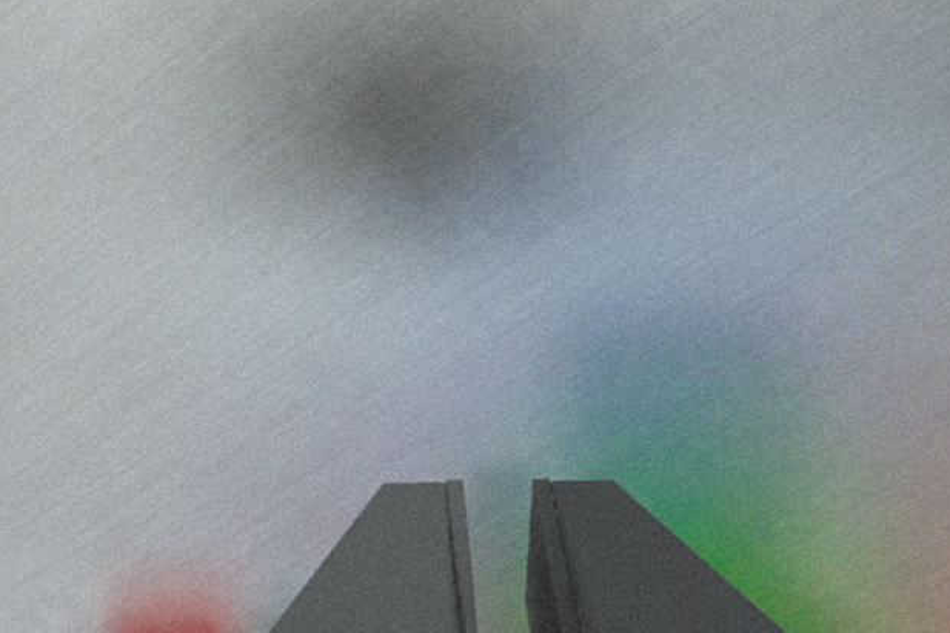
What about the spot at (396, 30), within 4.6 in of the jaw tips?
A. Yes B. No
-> A. Yes
